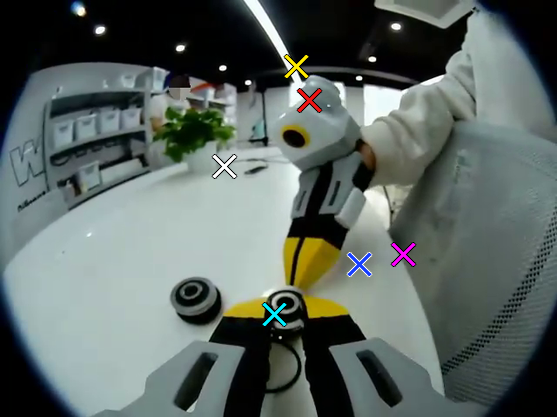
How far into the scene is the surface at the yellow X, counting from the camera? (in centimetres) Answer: Around 340.4 cm.
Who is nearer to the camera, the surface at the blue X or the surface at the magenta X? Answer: The surface at the blue X.
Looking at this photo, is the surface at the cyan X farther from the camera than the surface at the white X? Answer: Nope.
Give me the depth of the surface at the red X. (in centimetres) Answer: Around 14.3 cm.
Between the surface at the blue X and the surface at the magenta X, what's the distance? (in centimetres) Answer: Around 10.3 cm.
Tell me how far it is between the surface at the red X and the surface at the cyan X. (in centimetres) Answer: Around 17.4 cm.
